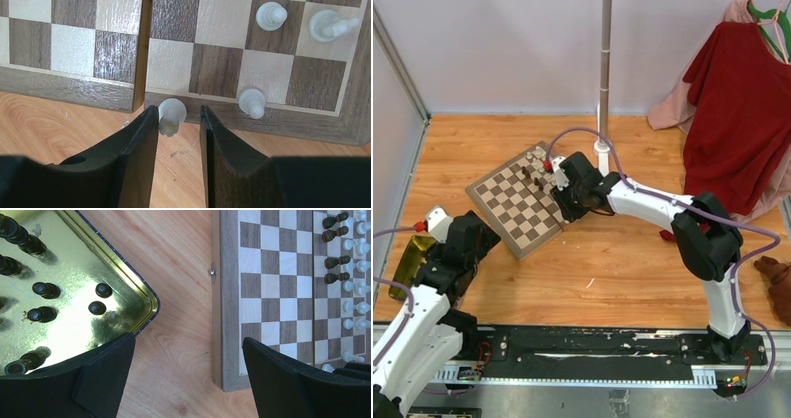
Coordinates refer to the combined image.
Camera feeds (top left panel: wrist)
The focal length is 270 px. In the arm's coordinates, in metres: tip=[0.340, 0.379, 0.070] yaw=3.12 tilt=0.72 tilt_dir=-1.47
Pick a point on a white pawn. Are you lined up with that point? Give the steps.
White pawn: at (171, 114)
Going straight down, the gripper lands at: (182, 104)
Error right in the image ~ -0.005 m
Error up in the image ~ -0.005 m
Image right, in the arm's axes = (cos(yaw), sin(yaw)) = (cos(3.12), sin(3.12)) = (-1.000, 0.022)
Image up, in the arm's axes = (-sin(yaw), cos(yaw)) = (-0.022, -1.000)
Move = error right * image right + error up * image up = -0.005 * (-1.000, 0.022) + (-0.005) * (-0.022, -1.000) = (0.005, 0.005) m
Target = tip + move = (0.340, 0.379) + (0.005, 0.005) = (0.345, 0.384) m
Distance to move = sqrt(0.005**2 + 0.005**2) = 0.007 m
Lined up (within 0.02 m)? 0.007 < 0.02, so yes
